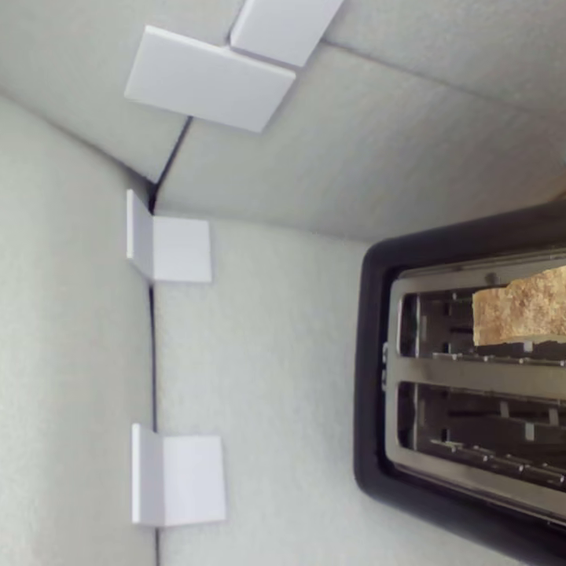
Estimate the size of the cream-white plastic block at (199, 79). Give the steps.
True size: about 13.0 cm
Opposite edges: (134, 61), (280, 102)
Size in the image = sqrt((280 - 134)^2 + (102 - 61)^2) = 152 px
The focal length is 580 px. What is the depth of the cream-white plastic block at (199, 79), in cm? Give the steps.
Distance = focal length * true size / size in the image = 580 * 13.0 / 152 = 49.6 cm
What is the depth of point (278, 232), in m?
0.693
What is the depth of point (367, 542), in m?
0.560
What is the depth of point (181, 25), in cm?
45.2
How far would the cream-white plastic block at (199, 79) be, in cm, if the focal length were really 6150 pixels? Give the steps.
Distance = focal length * true size / size in the image = 6150 * 13.0 / 152 = 526.0 cm
